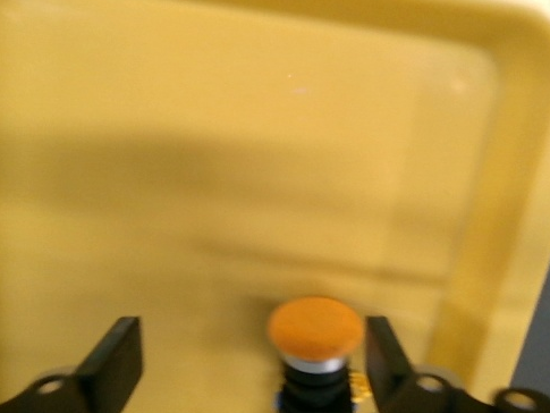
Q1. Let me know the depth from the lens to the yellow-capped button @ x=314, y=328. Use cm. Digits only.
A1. 18.4

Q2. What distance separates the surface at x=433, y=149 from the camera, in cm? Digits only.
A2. 18.3

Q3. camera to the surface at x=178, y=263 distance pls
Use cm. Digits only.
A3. 20.6

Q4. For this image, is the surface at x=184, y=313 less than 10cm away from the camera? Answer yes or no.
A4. No

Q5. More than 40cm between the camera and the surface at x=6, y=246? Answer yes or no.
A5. No

